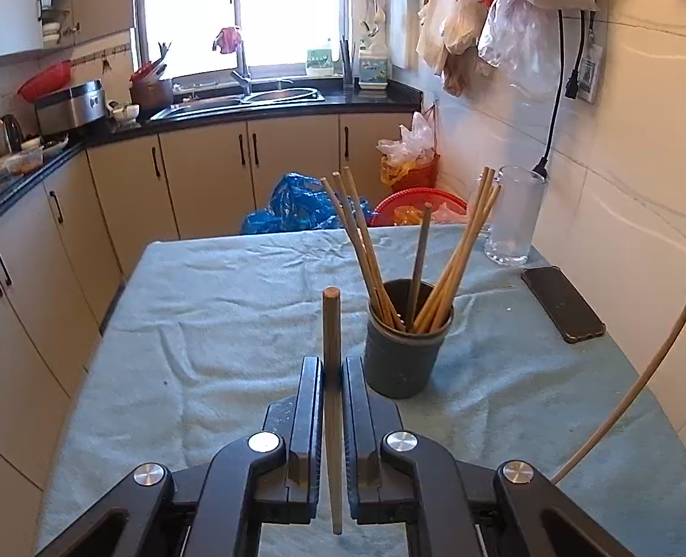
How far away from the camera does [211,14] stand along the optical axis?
153.3 centimetres

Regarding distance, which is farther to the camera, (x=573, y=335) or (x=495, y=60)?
(x=495, y=60)

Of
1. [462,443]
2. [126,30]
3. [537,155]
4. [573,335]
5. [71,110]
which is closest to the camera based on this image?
[462,443]

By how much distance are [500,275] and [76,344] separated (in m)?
1.425

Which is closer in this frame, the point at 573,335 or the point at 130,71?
the point at 573,335

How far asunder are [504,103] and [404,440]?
994mm

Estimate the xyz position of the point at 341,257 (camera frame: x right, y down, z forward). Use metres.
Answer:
(-0.002, -0.033, 0.594)

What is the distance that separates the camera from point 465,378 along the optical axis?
1.309 ft

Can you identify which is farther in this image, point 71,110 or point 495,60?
point 71,110

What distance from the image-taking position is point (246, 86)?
1.585 meters

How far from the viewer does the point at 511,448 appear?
32.1 centimetres

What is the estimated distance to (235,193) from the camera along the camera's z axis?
1.503m

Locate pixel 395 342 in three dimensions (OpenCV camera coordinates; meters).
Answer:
(0.047, 0.057, 0.328)

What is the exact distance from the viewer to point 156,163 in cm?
135.7

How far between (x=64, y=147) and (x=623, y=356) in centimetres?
179.3

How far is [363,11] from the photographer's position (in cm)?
153.6

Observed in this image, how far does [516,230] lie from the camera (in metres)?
0.557

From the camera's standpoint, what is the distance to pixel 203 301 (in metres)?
0.499

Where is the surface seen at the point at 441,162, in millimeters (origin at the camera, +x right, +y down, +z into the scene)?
(366, -428, 1308)

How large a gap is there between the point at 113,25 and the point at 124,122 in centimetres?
67.2

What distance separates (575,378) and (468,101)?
0.927 m

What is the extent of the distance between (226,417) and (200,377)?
6.7 centimetres

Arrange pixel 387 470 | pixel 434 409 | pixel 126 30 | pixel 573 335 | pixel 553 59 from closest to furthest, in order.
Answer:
pixel 387 470 → pixel 434 409 → pixel 573 335 → pixel 553 59 → pixel 126 30
